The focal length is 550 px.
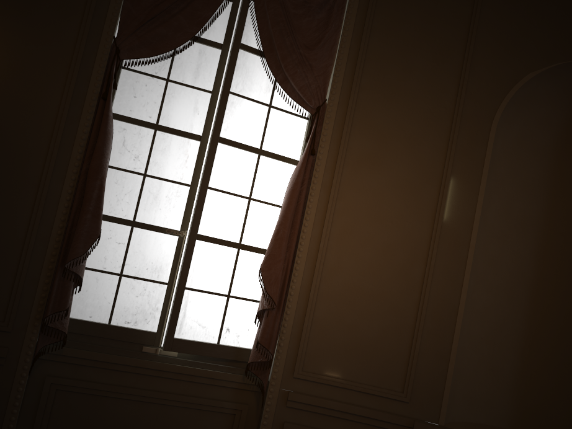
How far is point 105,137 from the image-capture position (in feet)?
10.2

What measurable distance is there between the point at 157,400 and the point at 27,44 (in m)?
2.14

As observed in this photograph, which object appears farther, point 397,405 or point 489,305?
point 489,305

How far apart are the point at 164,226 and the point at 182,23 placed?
1228 mm

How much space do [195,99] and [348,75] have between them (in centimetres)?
99

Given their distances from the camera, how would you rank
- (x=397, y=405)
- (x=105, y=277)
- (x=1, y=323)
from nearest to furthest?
(x=1, y=323)
(x=397, y=405)
(x=105, y=277)

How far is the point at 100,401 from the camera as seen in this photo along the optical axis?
10.9ft

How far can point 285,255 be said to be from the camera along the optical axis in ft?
10.8

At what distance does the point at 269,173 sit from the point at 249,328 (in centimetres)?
100

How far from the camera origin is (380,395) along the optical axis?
317 cm

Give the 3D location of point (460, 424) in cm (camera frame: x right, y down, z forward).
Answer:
(104, 126, 320)

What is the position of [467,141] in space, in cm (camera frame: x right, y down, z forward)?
(111, -45, 332)

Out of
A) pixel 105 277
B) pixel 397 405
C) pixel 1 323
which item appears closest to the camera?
pixel 1 323

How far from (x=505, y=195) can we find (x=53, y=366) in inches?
117

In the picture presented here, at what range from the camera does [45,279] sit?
306 centimetres

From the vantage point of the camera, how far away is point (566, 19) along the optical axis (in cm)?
327

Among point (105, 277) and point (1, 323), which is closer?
point (1, 323)

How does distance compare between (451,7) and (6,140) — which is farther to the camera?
(451,7)

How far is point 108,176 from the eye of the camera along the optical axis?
3434 millimetres

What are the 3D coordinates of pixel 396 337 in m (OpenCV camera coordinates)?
(0.66, 0.73, 3.23)

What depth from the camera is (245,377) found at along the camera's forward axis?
3453 mm

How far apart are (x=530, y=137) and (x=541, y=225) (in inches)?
23.2

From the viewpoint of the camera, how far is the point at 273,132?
361 centimetres
